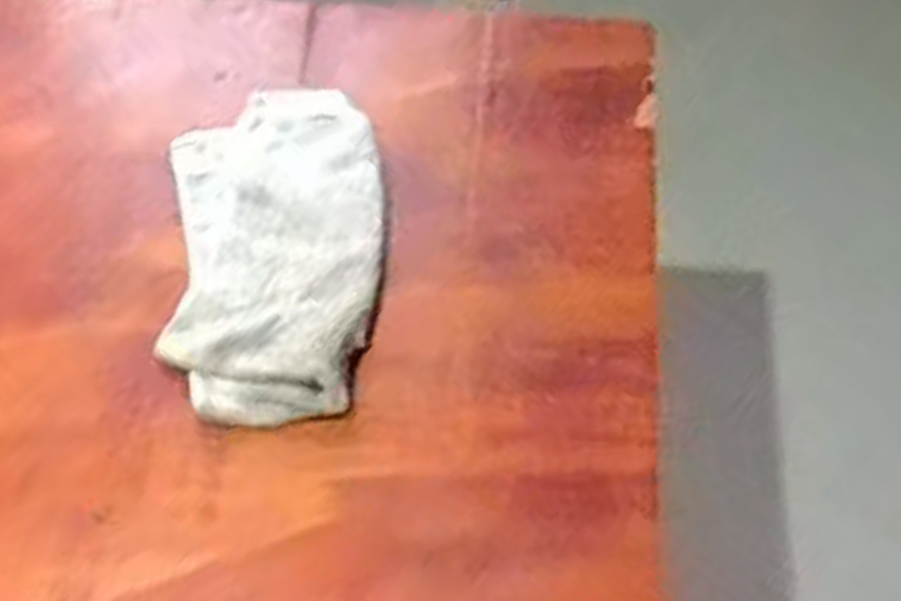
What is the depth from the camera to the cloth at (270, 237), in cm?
87.0
